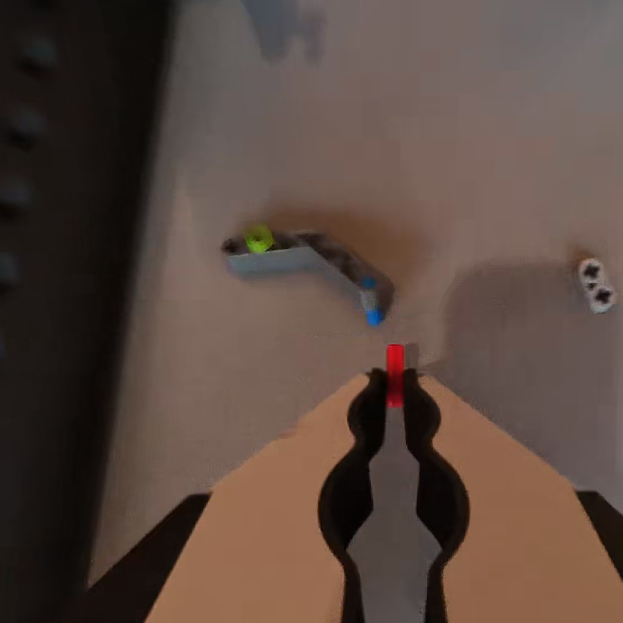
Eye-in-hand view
Find the depth of the small grey connector at (593, 287). A rough figure will do.
Answer:
168 millimetres.
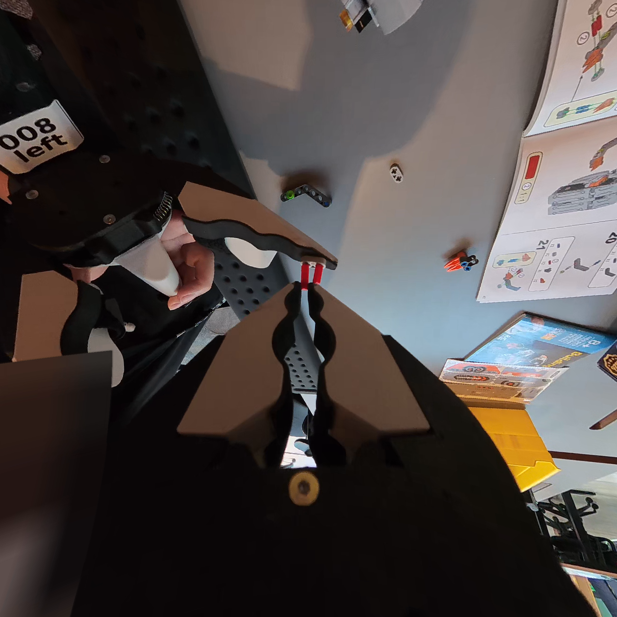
Find the depth of the black angled beam at (305, 193). A rough figure will do.
Answer:
257 millimetres.
